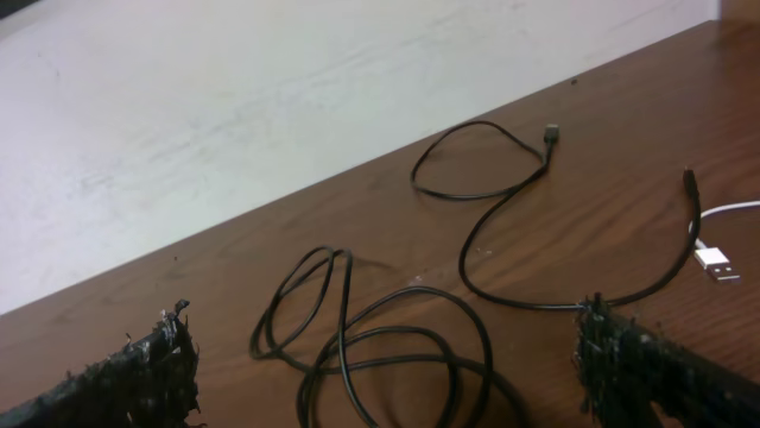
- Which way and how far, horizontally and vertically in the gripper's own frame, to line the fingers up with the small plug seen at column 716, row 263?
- It's 22.7 centimetres right and 6.6 centimetres down in the gripper's frame.
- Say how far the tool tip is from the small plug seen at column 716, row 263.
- The small plug seen at column 716, row 263 is 27.9 centimetres away.
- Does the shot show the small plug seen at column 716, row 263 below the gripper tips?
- No.
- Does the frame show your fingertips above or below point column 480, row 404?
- The fingertips appear above point column 480, row 404 in the frame.
